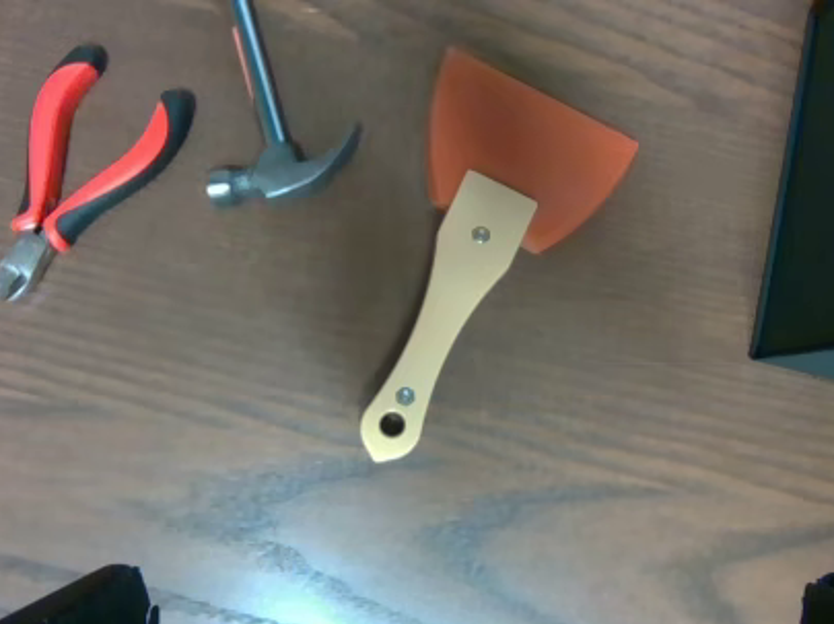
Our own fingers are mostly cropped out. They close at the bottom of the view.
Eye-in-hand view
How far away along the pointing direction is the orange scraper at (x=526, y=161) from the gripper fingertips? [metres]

approx. 0.236 m

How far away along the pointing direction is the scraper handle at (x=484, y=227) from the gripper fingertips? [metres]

approx. 0.211 m

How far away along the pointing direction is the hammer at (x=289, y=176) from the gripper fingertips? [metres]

approx. 0.216 m

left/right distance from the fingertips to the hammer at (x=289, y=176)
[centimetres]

left: 7.9 cm

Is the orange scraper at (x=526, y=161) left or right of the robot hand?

right

